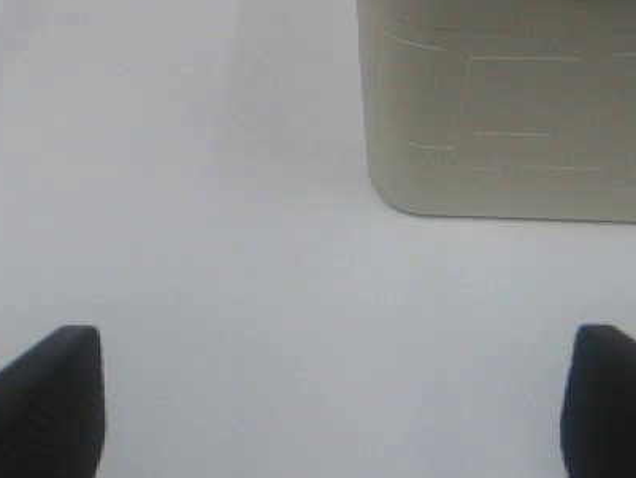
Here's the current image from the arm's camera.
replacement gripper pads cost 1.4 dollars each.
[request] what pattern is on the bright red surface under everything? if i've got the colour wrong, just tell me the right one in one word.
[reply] white
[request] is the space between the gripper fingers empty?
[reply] yes, nothing there
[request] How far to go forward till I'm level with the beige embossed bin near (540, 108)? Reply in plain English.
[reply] About 23.9 cm, forward only.
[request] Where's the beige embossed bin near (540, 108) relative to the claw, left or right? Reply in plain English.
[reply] Should be right.
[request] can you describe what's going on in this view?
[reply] a beige container with faint raised lines on its side sits on a plain pale surface, partly cut off by the frame. two dark gripper fingers poke in at the lower corners, and there's nothing between them.
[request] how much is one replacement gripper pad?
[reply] 1.4 dollars
